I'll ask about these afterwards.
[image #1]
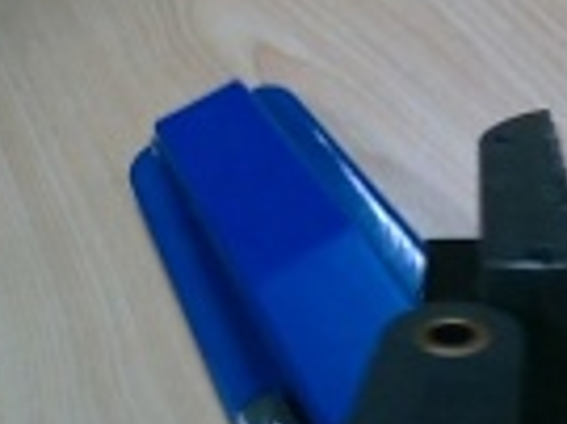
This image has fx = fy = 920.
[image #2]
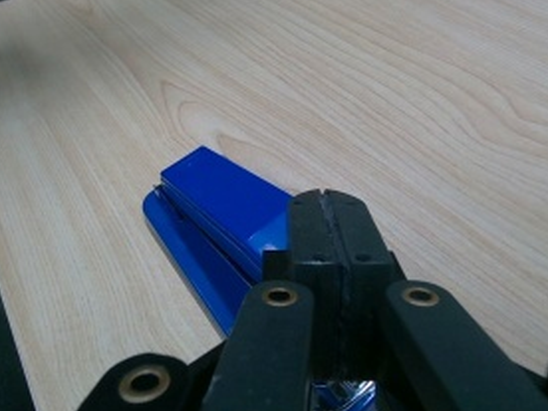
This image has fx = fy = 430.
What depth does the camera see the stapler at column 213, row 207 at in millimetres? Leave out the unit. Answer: 168
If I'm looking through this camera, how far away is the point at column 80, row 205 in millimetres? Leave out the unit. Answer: 225
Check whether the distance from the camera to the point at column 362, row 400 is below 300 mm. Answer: yes
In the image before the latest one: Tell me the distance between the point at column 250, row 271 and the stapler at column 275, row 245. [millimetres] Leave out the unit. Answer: 6
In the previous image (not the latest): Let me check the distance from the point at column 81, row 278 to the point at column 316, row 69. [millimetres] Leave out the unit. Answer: 84
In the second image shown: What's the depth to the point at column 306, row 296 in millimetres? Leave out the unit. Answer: 70
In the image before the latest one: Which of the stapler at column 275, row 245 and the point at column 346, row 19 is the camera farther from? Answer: point at column 346, row 19
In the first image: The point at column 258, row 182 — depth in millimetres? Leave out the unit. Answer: 184
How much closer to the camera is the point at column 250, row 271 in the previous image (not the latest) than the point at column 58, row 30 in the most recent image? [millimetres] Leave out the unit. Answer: 186
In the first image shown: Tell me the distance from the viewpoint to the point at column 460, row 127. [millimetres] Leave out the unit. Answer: 240
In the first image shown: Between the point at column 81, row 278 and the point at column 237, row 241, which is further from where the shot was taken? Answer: point at column 81, row 278
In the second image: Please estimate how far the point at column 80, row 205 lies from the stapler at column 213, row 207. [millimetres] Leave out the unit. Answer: 95
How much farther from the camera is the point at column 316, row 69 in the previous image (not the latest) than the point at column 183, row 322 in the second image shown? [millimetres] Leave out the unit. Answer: 92
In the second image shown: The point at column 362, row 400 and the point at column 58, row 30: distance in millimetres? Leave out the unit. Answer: 365
